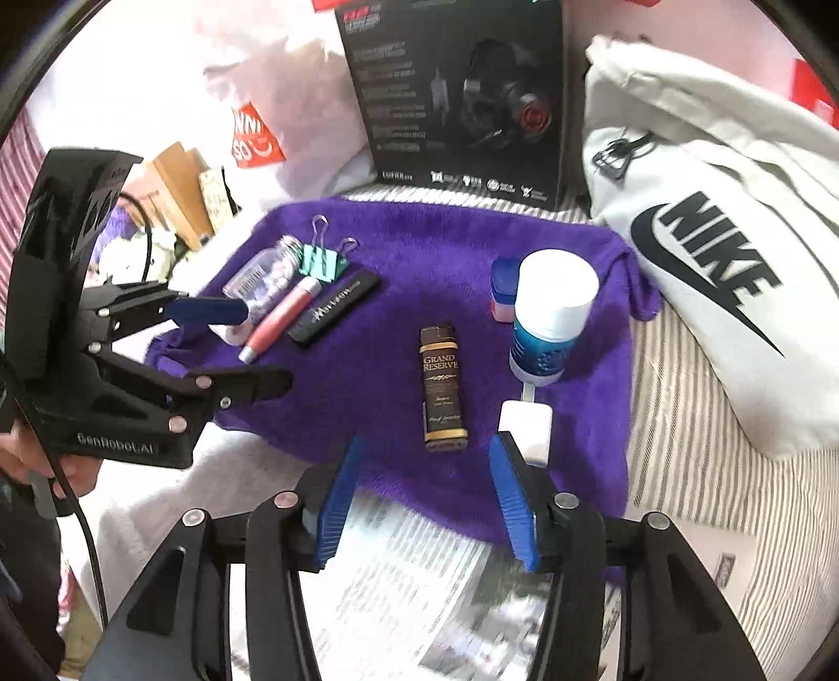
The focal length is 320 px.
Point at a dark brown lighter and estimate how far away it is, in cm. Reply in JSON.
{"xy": [447, 434], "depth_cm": 16.5}
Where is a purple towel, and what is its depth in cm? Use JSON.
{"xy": [359, 379], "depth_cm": 20.3}
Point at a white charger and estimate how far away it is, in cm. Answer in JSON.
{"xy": [528, 419], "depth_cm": 14.5}
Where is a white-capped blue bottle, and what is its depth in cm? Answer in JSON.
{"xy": [557, 284], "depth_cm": 12.7}
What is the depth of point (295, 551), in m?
0.062
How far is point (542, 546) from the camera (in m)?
0.064
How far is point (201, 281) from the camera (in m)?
0.318
